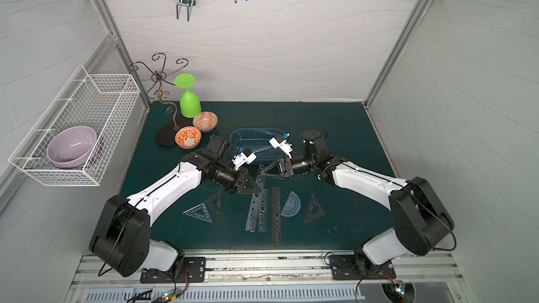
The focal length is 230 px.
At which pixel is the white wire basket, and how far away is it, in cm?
(76, 140), 62.4 cm
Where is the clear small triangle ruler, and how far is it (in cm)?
(200, 211), 87.7 cm
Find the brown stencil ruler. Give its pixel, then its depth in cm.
(276, 191), 92.5 cm
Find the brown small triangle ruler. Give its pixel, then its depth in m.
(315, 211), 0.878 m
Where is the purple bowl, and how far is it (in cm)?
(70, 148), 62.3 cm
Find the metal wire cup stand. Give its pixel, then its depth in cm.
(166, 134), 107.4 cm
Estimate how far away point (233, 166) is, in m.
0.749
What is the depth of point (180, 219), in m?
0.869
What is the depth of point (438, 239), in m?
0.450
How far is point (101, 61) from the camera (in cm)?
83.7
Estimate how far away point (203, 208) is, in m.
0.884
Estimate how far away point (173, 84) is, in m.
0.837
